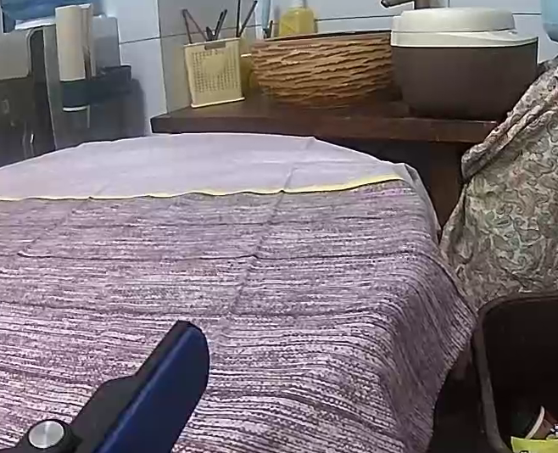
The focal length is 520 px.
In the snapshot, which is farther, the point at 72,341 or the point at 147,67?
the point at 147,67

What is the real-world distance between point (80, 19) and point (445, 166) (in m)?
0.83

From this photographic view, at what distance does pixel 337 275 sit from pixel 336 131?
1.924ft

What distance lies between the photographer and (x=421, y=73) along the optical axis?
2.636 ft

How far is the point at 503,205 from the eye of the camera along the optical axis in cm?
80.5

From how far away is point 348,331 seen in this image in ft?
1.04

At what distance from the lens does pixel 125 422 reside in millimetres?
83

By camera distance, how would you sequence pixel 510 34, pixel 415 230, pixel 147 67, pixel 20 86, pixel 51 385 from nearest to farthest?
pixel 51 385 < pixel 415 230 < pixel 510 34 < pixel 20 86 < pixel 147 67

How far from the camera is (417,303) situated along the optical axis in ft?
1.20

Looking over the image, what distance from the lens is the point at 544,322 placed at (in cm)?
57.8

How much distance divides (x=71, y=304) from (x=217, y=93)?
0.94m

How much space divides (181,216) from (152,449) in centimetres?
45.7

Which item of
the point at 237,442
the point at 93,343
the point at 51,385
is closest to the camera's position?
the point at 237,442

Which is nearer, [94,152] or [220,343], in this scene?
[220,343]

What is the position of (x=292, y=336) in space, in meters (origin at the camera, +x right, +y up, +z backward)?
(0.007, -0.067, -0.319)

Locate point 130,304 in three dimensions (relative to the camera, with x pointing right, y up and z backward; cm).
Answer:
(-11.3, -5.9, -37.9)

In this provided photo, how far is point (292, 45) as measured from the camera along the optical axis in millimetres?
965

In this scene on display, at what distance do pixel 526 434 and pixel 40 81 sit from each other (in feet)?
3.76

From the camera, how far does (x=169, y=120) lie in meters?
1.17

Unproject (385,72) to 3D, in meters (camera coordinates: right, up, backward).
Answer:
(0.200, 0.298, -0.966)

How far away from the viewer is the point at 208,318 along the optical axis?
13.94 inches

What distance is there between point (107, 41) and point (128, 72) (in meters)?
0.12
